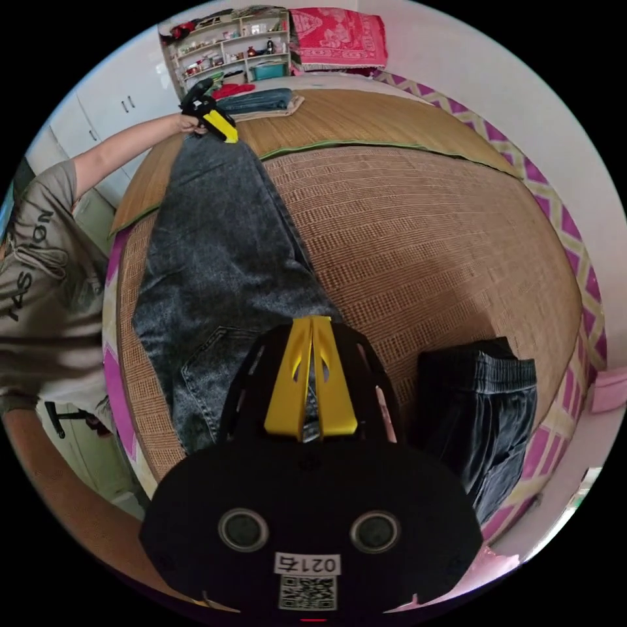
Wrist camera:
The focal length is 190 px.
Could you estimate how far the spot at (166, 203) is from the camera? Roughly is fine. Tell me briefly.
Roughly 413 mm.
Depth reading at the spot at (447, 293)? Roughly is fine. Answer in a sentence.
It's about 405 mm away.
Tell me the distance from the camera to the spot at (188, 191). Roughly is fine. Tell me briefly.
Somewhere near 421 mm.
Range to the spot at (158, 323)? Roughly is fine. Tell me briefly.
Approximately 353 mm.
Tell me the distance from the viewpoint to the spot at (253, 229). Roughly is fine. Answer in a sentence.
Its depth is about 404 mm.
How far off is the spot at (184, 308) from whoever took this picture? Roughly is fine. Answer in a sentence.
It's about 372 mm away.
